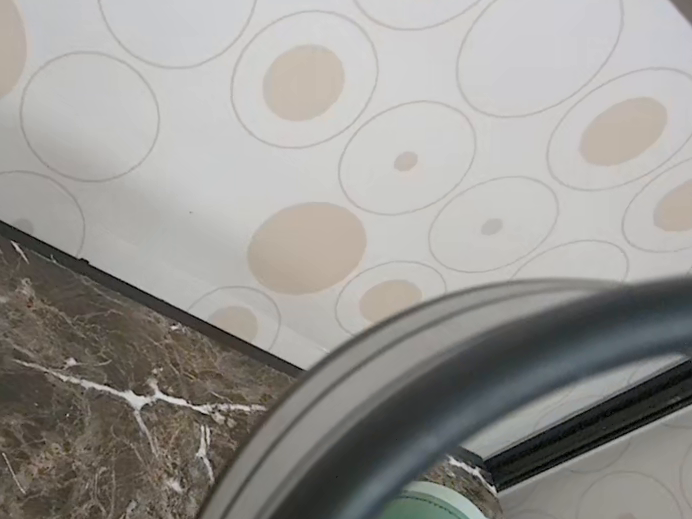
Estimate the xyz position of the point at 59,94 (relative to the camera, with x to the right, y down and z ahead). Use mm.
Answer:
(-206, -112, 458)

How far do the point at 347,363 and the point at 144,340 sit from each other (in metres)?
0.48

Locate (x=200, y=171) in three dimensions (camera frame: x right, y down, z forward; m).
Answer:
(-0.118, -0.065, 0.531)

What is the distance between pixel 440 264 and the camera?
65.9 cm

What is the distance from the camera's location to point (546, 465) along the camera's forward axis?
2.867ft

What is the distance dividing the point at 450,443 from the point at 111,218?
521 mm

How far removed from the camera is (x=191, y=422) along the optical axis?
51.7cm

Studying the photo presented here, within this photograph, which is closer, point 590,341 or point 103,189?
point 590,341

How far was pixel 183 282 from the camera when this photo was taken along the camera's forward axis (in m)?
0.61

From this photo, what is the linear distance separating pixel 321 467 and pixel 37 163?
0.49 m

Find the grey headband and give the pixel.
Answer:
(353, 382)

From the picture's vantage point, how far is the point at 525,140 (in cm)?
57.8

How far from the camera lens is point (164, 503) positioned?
1.478 feet

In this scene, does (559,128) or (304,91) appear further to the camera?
(559,128)

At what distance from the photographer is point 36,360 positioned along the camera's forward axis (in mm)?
432

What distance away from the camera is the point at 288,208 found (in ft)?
1.89

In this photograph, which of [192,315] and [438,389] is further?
[192,315]

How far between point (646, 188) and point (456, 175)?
0.16 metres
